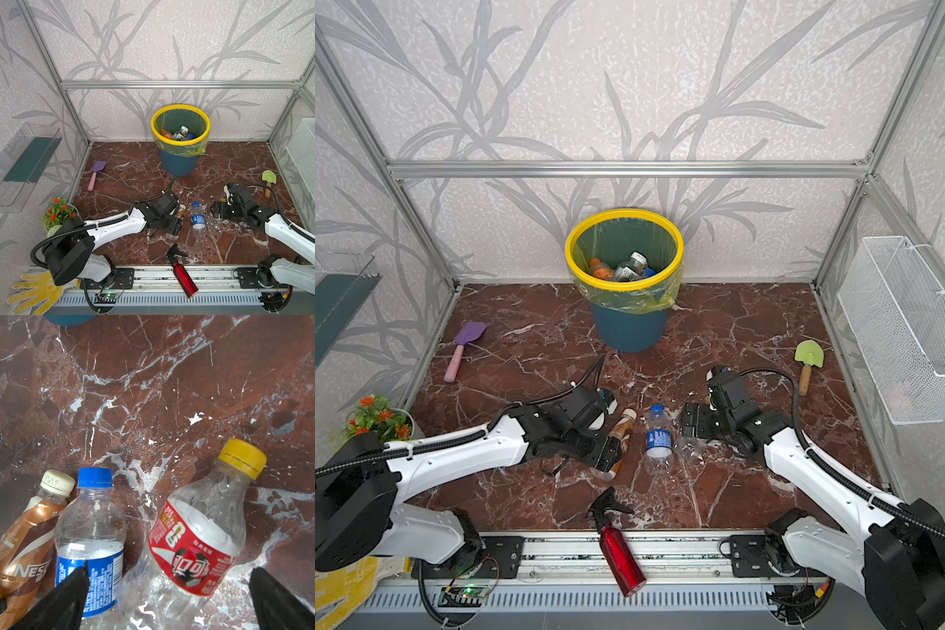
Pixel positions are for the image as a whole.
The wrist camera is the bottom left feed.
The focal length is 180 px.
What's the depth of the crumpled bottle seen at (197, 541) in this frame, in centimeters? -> 10.7
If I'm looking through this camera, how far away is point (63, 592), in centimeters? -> 7.5
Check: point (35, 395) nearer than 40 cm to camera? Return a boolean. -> true
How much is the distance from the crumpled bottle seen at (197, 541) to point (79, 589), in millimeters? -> 66
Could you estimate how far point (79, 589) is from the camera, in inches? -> 3.4
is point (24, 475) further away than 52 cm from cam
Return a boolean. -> false
